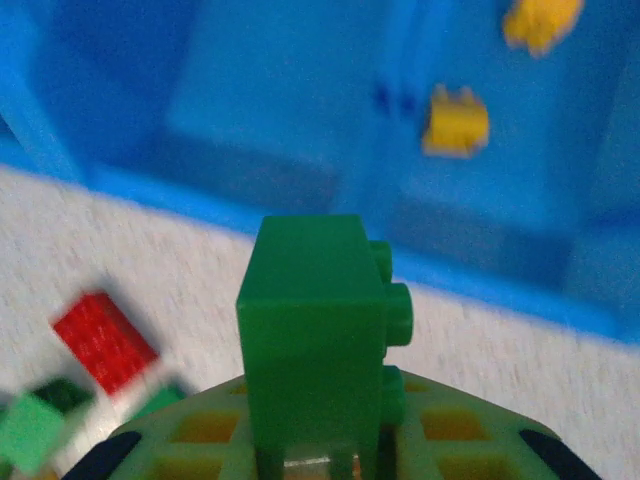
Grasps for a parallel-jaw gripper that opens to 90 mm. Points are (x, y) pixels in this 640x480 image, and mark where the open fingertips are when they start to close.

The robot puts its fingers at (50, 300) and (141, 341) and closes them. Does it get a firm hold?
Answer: No

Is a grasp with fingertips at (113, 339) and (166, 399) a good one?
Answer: No

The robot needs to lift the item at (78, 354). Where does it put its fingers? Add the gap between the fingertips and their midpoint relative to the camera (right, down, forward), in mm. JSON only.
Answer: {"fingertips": [[63, 348], [133, 301]], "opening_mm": 57, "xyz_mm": [-146, 53, 255]}

